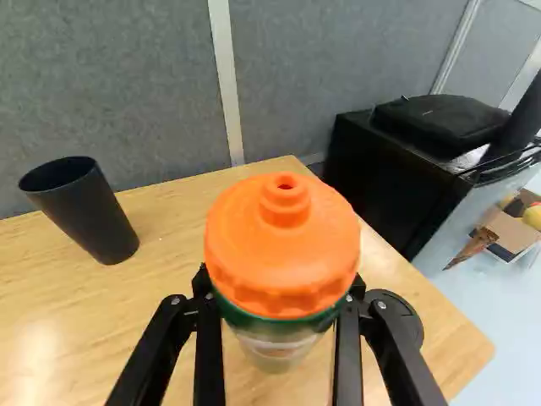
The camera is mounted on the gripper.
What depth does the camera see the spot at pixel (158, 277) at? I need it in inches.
13.0 inches
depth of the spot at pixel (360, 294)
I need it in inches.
5.2 inches
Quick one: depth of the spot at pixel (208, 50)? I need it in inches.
16.8 inches
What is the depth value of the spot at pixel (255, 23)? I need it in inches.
17.1 inches
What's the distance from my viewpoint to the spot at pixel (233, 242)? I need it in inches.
2.9 inches
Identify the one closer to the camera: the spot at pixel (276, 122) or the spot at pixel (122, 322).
the spot at pixel (122, 322)
